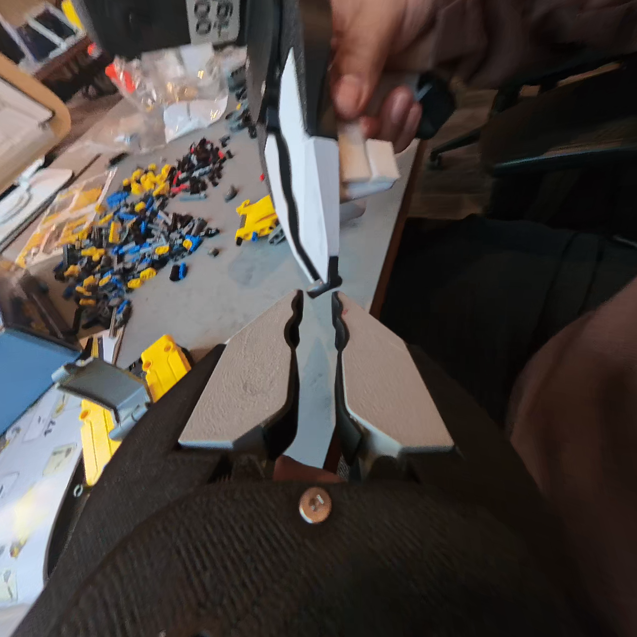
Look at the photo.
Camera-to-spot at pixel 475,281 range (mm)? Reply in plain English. Close to 251 millimeters.
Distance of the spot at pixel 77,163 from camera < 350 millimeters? no
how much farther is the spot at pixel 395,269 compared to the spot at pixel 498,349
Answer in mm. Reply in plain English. That's about 63 millimeters.
